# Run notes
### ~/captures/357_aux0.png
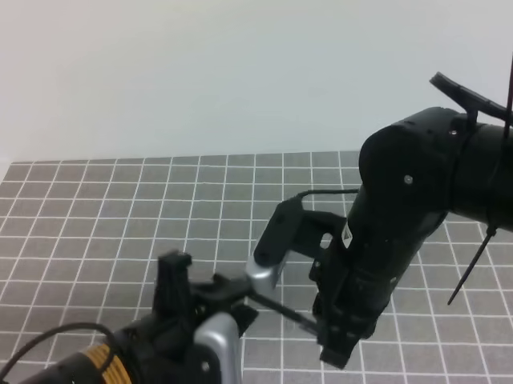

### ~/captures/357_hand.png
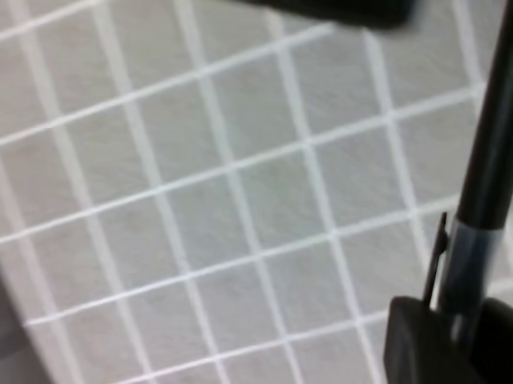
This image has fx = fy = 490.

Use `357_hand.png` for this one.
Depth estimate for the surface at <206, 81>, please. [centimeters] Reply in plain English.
The distance between the lens and the surface at <206, 81> is 23.4 cm.
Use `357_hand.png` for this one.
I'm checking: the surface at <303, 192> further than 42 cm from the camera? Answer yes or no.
No.
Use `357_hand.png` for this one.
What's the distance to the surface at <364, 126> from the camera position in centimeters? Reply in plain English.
The surface at <364, 126> has a depth from the camera of 23.0 cm.
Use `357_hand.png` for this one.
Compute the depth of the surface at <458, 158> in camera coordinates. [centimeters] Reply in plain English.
Measured from the camera, the surface at <458, 158> is 22.8 cm away.
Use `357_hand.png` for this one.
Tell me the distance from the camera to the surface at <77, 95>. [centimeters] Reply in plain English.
Relative to the camera, the surface at <77, 95> sits at a depth of 24.3 cm.
